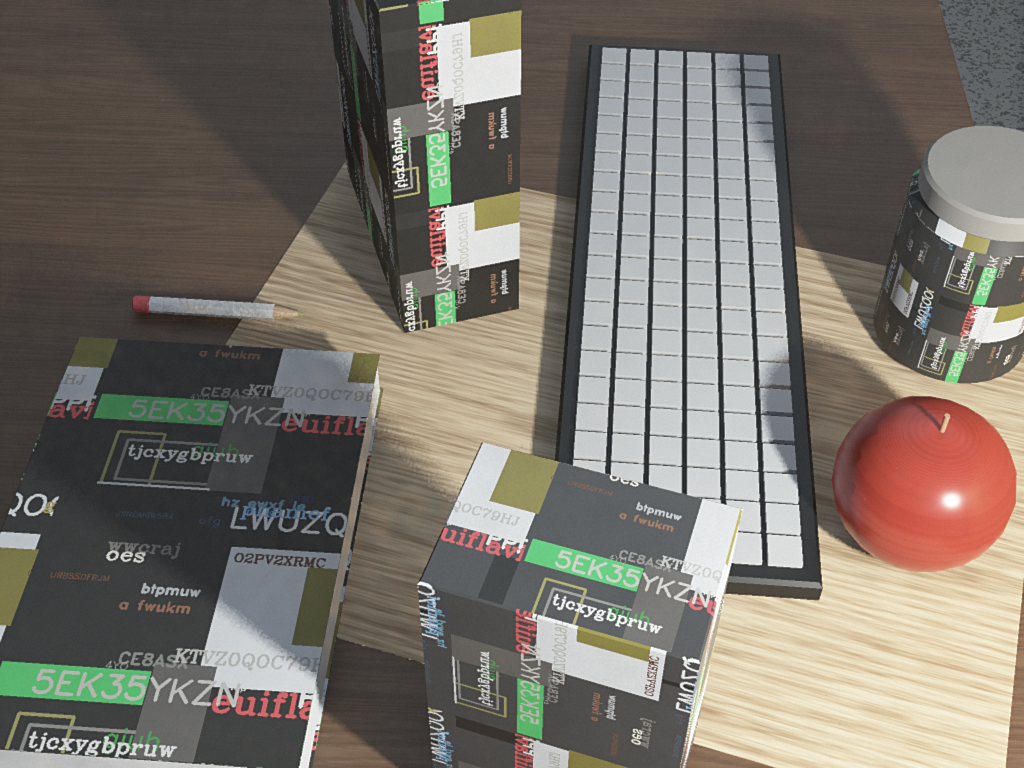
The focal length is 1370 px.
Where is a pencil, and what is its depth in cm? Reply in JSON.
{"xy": [211, 308], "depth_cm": 77.4}
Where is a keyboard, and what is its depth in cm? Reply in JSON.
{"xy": [693, 301], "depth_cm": 76.5}
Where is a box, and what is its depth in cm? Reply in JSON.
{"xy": [570, 617], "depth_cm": 45.8}
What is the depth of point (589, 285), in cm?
77.4
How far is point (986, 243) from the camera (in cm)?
67.2
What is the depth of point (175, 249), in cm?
82.0
